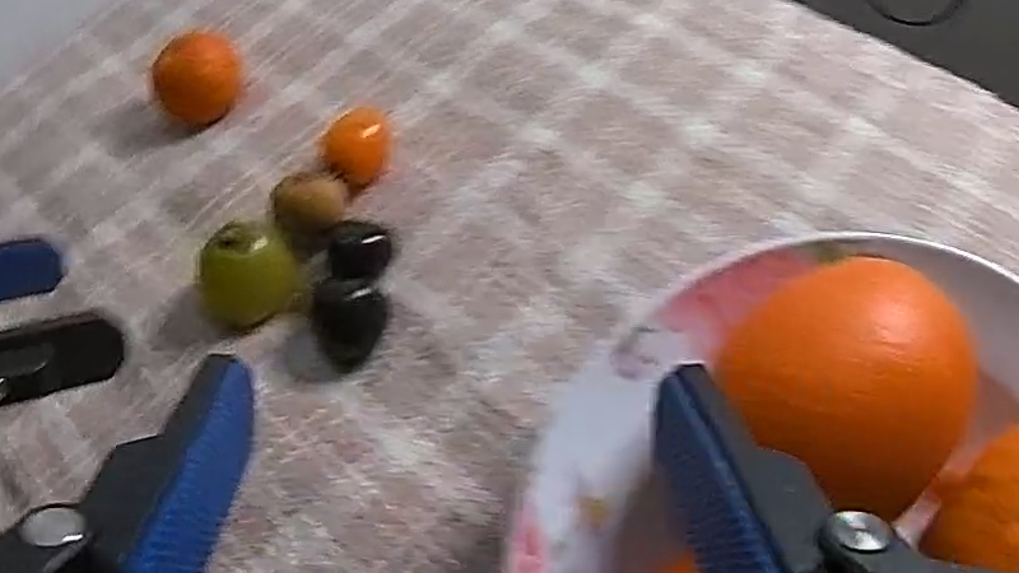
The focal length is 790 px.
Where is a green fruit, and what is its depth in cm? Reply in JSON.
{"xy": [247, 274], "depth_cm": 24.1}
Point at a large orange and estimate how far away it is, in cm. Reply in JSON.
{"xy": [856, 372], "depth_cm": 14.0}
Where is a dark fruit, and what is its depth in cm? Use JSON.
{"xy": [347, 315], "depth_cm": 23.2}
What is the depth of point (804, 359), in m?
0.146
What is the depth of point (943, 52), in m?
0.544
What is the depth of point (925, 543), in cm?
13.7
